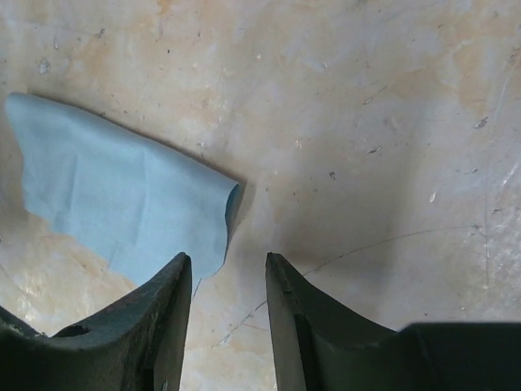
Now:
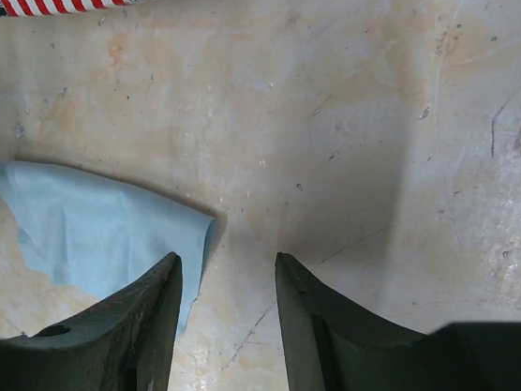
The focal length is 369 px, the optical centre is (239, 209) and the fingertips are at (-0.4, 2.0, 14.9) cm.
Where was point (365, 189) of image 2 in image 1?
[401, 191]
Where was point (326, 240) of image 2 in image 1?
[349, 235]
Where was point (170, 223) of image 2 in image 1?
[192, 189]
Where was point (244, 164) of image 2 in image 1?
[278, 142]
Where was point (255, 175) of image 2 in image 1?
[287, 156]
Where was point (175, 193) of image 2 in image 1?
[201, 158]
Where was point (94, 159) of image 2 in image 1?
[119, 110]
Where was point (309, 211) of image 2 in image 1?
[337, 202]
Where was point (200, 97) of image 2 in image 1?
[247, 65]
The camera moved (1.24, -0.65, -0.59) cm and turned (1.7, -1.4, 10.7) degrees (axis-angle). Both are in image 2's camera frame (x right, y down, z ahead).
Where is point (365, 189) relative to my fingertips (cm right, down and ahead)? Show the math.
Same point in image 1: (401, 191)
Lens distortion: small
Without the rotation = (401, 191) rotated by (-1.7, 1.4, -10.7) degrees = (406, 171)
Disparity in x = 406 - 365 = 41 px
Pixels from centre = 406 - 239 = 167 px
Depth = (focal length × move right - pixels from centre × move ahead) / disparity = (369 × 1.24 - 167 × (-0.59)) / 41 = (457.56 - (-98.53)) / 41 = 556.09 / 41 = 13.6 cm
Right of the camera = (x - centre x) × depth / focal length = (365 - 239) × 13.6 / 369 = 4.6 cm
Down from the camera = (y - centre y) × depth / focal length = (189 - 209) × 13.6 / 369 = -0.7 cm
From the fingertips = (right, down, depth) - fingertips = (4.6, -0.7, 13.6) - (-0.4, 2.0, 14.9) = (5.0, -2.7, -1.3) cm
Would closing now pinch that exact spot? no
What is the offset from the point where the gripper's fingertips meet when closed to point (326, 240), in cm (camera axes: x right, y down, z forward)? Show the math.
Same point in image 1: (349, 235)
Lens distortion: small
Without the rotation = (349, 235) rotated by (-1.7, 1.4, -10.7) degrees = (363, 224)
Disparity in x = 363 - 326 = 37 px
Pixels from centre = 363 - 239 = 124 px
Depth = (focal length × move right - pixels from centre × move ahead) / disparity = (369 × 1.24 - 124 × (-0.59)) / 37 = (457.56 - (-73.16)) / 37 = 530.72 / 37 = 14.3 cm
Right of the camera = (x - centre x) × depth / focal length = (326 - 239) × 14.3 / 369 = 3.4 cm
Down from the camera = (y - centre y) × depth / focal length = (240 - 209) × 14.3 / 369 = 1.2 cm
From the fingertips = (right, down, depth) - fingertips = (3.4, 1.2, 14.3) - (-0.4, 2.0, 14.9) = (3.8, -0.8, -0.6) cm
Would closing now pinch that exact spot? maybe
